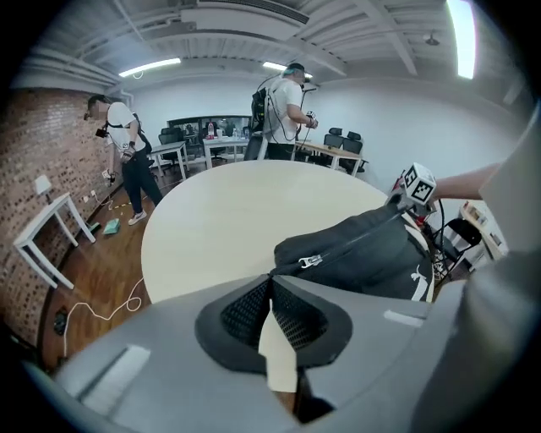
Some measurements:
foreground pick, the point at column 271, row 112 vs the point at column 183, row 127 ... point at column 271, row 112
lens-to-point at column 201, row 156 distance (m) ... 3.65
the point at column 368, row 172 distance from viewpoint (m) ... 2.60
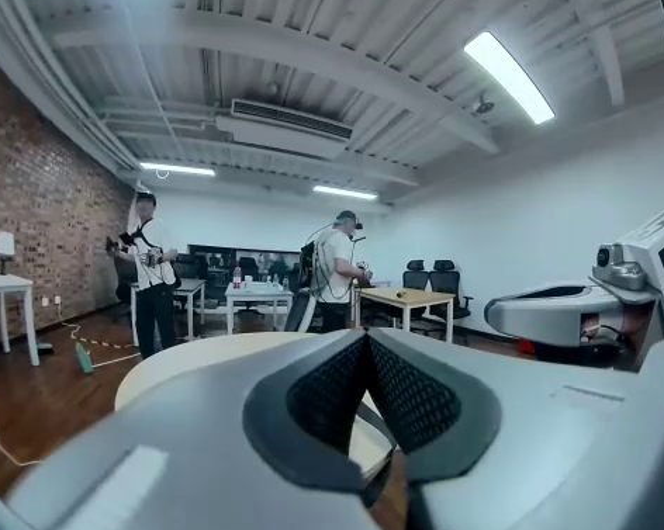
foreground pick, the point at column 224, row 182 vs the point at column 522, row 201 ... point at column 522, row 201
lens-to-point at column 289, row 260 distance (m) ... 4.89
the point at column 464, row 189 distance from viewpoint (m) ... 2.89
